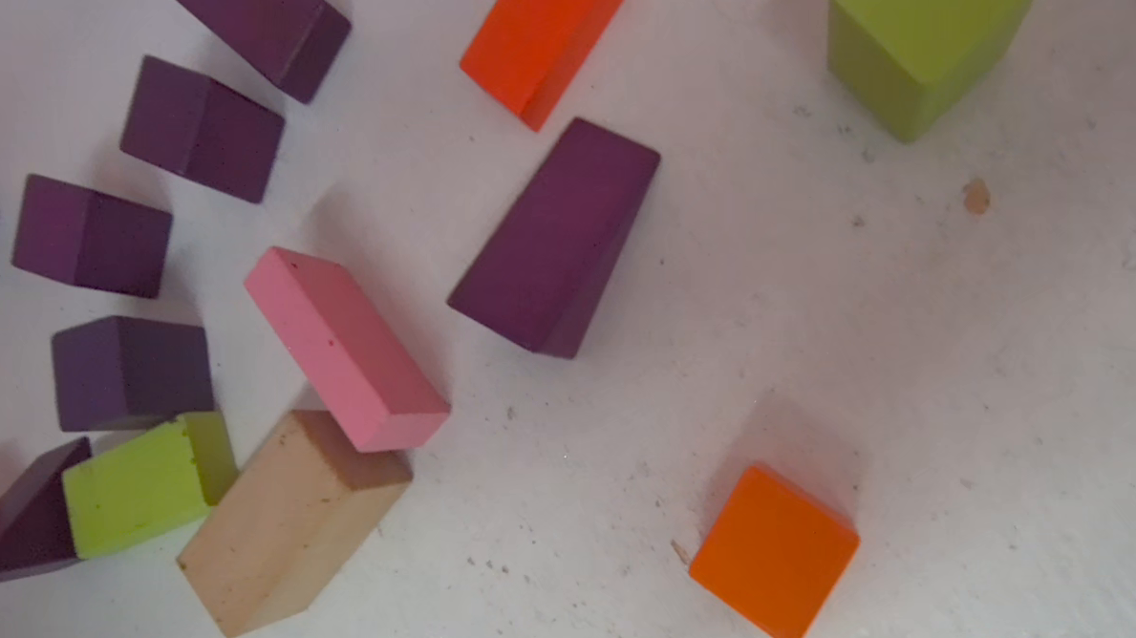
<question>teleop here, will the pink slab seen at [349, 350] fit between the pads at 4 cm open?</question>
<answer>yes</answer>
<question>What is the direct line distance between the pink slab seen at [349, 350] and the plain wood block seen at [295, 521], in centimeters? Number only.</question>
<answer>4.8</answer>
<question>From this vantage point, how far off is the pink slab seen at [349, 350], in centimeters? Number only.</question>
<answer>17.8</answer>
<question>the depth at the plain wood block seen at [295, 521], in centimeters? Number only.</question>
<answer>18.0</answer>
